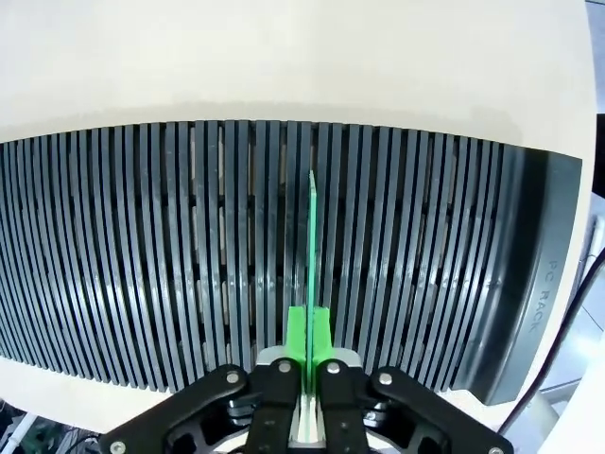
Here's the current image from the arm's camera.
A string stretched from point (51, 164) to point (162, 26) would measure 4.2 inches.
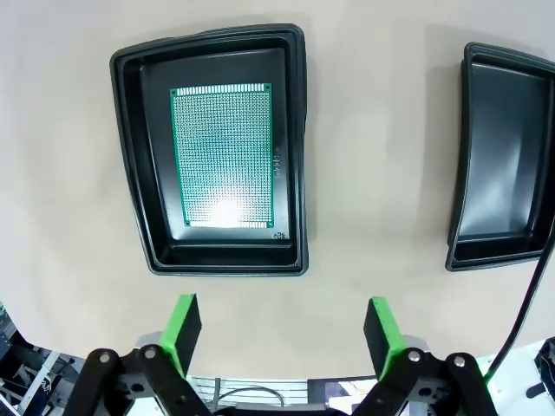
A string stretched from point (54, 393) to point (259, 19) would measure 133.1 inches.
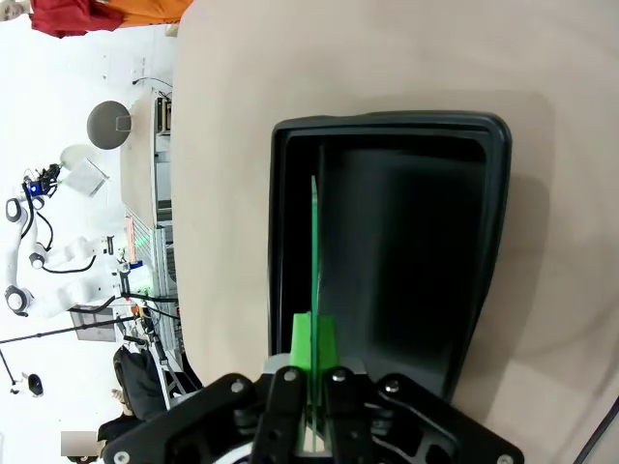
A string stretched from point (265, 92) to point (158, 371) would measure 64.1 inches.
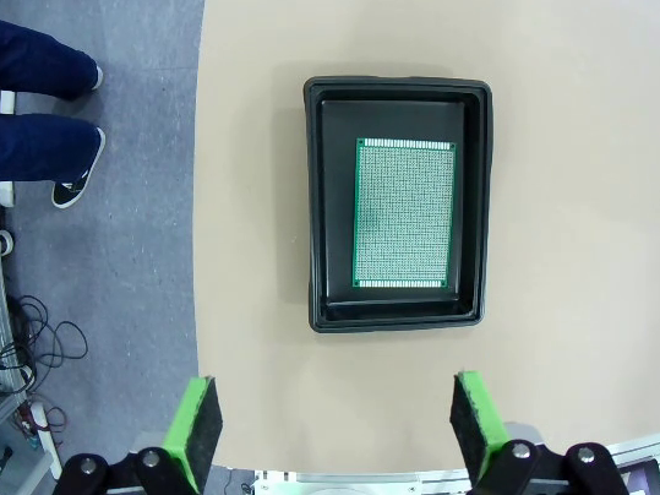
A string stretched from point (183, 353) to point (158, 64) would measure 34.6 inches.
